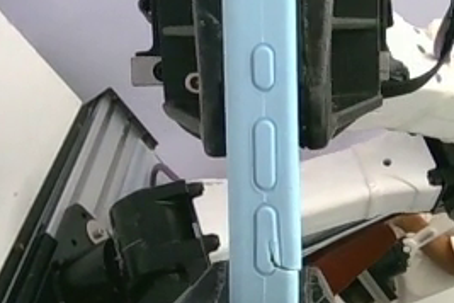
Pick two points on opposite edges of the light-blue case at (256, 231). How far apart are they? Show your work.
Actual size ≈ 1.2 cm
Endpoints: (231, 232), (300, 231)
Size in pixels = √((300 - 231)² + (232 - 231)²) = 69 px
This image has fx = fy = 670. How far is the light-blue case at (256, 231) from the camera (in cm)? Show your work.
Distance = focal length · actual size / size in pixels = 670 · 1.2 / 69 = 11.7 cm
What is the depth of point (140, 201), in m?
0.509
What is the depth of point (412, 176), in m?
0.532
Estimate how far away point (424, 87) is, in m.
0.388
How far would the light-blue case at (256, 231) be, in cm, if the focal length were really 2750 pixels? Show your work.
Distance = focal length · actual size / size in pixels = 2750 · 1.2 / 69 = 47.8 cm
